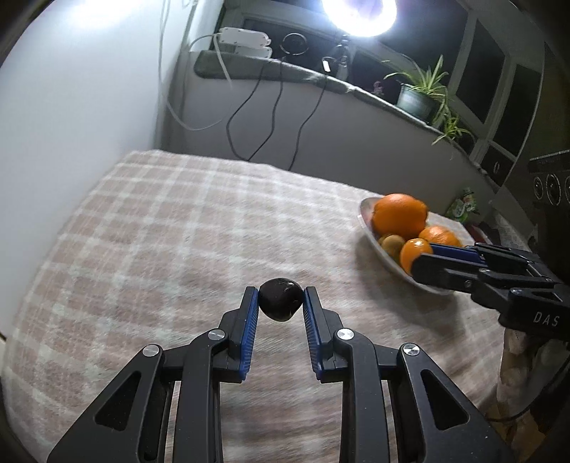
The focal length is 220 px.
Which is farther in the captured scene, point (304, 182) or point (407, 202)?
point (304, 182)

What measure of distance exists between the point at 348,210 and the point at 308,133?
36.1 centimetres

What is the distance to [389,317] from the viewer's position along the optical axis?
0.184m

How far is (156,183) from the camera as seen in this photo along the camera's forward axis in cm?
24.3

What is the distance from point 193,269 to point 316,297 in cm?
11.1

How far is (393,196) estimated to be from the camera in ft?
0.833

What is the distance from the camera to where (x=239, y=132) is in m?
0.537

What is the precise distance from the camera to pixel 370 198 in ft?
0.972

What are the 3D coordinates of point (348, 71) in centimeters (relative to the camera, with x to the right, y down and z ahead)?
(41.2, -101.6, 101.2)

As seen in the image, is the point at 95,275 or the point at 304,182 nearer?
the point at 95,275

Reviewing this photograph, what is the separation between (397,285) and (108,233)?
31.5 cm

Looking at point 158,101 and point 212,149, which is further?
point 212,149

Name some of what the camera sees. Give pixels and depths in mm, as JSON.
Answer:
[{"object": "dark fruit", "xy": [280, 300], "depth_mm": 111}, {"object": "woolly checked cloth", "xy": [178, 221], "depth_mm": 208}]

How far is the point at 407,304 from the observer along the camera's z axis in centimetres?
20.3

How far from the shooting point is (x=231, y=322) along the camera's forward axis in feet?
0.291

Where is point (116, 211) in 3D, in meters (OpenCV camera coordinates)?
(-0.181, -0.028, 0.191)

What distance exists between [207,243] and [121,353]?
12.7 cm

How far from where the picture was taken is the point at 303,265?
0.697 feet
